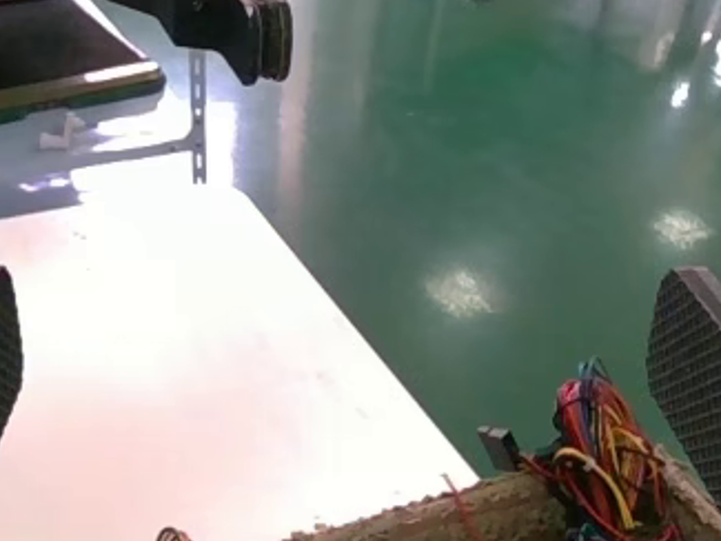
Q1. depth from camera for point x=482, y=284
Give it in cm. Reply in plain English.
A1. The camera is separated from point x=482, y=284 by 205.6 cm.

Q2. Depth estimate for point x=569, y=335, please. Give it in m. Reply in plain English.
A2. From the lens, point x=569, y=335 is about 1.937 m away.

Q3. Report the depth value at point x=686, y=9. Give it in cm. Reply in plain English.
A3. From where the picture was taken, point x=686, y=9 is about 341.6 cm away.

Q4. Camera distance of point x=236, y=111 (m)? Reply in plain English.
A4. Point x=236, y=111 is at a depth of 2.640 m.

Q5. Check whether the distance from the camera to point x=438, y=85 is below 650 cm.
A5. yep

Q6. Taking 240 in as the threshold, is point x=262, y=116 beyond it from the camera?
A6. nope

